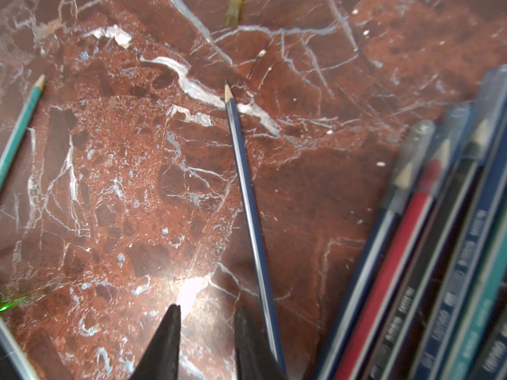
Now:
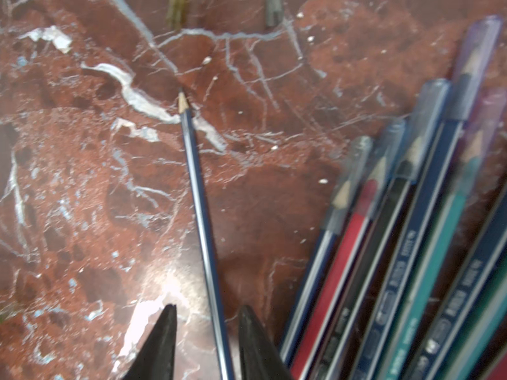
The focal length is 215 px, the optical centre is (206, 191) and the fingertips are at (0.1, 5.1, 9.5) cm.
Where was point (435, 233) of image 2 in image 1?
out of view
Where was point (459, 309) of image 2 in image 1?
out of view
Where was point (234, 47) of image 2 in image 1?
[289, 41]
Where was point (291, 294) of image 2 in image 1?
[347, 274]
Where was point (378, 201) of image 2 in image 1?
[442, 181]
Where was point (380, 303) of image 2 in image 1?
[447, 285]
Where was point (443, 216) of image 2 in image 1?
out of view
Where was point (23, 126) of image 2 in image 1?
[82, 112]
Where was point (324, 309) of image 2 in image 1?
[384, 288]
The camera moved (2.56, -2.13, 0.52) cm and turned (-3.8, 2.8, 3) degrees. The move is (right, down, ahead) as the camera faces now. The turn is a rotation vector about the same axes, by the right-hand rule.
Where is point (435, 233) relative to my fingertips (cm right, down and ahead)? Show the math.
In image 1: out of view, so can't triangulate
Estimated depth ≈ 9.6 cm
Right of the camera ≈ 10.2 cm
Down from the camera ≈ 1.7 cm
From the fingertips = (right, down, depth) − fingertips = (10.2, 1.7, 9.6) − (0.1, 5.1, 9.5) = (10.1, -3.4, 0.1) cm
Would closing now pinch that exact spot? no
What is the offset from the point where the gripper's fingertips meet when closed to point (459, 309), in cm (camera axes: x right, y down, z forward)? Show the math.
In image 1: out of view, so can't triangulate
Estimated depth ≈ 9.1 cm
Right of the camera ≈ 10.8 cm
Down from the camera ≈ 4.7 cm
From the fingertips = (right, down, depth) − fingertips = (10.8, 4.7, 9.1) − (0.1, 5.1, 9.5) = (10.7, -0.4, -0.4) cm
Would closing now pinch that exact spot? no
